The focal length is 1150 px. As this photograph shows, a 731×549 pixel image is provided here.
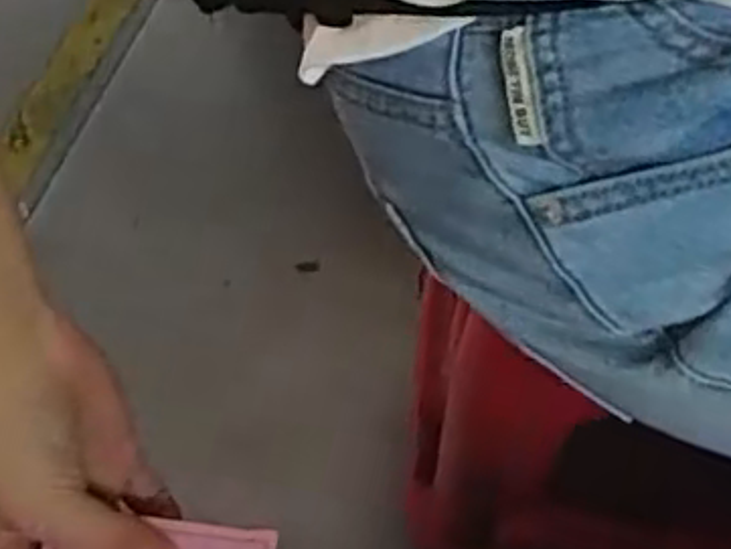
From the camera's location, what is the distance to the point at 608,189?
317 mm

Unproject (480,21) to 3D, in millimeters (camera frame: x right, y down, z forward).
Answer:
(32, -70, 318)

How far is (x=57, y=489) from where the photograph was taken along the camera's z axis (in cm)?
41.8

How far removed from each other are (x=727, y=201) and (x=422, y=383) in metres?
0.497

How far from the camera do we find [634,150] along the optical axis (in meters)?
0.301

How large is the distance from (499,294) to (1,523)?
0.204m

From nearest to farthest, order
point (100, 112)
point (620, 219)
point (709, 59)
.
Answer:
point (709, 59), point (620, 219), point (100, 112)

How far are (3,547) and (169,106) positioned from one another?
26.95 inches

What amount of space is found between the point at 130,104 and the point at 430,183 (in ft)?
2.456

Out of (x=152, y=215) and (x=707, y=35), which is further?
(x=152, y=215)

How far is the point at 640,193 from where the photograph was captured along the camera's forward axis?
31.4 cm

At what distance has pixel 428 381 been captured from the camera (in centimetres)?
78.7

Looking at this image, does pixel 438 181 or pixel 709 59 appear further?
pixel 438 181

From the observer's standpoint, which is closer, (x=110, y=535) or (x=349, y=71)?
(x=349, y=71)

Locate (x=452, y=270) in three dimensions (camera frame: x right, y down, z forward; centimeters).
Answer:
(2.8, -0.1, 37.4)

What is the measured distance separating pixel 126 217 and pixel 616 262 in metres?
0.772

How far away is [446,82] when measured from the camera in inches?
12.71

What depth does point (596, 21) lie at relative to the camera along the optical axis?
11.83 inches

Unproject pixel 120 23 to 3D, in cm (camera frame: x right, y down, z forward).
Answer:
(-23.4, -24.1, 110.6)

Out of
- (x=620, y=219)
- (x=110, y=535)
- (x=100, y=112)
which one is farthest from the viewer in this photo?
(x=100, y=112)

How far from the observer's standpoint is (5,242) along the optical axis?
1.356 ft

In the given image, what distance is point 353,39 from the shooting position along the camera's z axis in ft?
1.125

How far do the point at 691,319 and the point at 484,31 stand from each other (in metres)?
0.103
